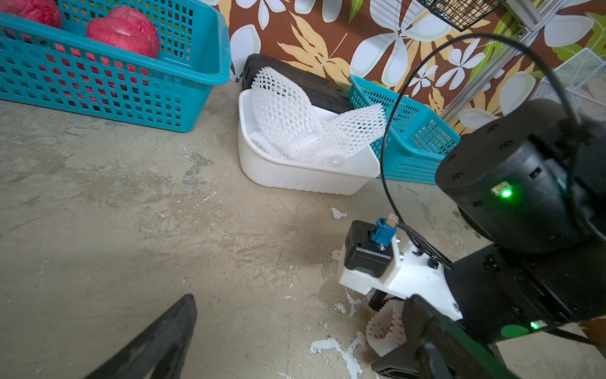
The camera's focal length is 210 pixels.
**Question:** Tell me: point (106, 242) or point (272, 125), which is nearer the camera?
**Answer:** Closer: point (106, 242)

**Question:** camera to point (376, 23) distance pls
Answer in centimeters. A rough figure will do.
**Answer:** The camera is 50 cm from point (376, 23).

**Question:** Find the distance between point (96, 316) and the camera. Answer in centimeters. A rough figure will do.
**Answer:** Around 16 cm.

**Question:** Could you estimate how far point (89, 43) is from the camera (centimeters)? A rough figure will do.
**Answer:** Close to 19 cm.

